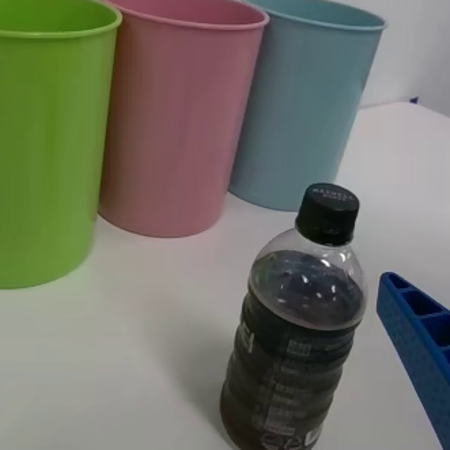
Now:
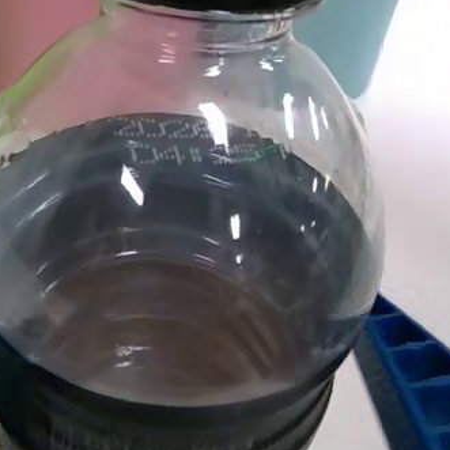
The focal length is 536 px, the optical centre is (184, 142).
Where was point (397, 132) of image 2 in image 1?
hidden
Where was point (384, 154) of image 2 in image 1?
hidden
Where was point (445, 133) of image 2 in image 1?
[378, 226]
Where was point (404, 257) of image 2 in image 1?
hidden
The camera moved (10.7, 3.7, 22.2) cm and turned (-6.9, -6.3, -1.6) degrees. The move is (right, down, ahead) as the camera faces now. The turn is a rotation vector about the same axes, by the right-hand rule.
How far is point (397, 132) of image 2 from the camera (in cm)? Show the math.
Match in image 1: hidden, so can't triangulate
Estimated depth ≈ 36.4 cm
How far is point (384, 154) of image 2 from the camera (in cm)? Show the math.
Match in image 1: hidden, so can't triangulate
Estimated depth ≈ 33.9 cm
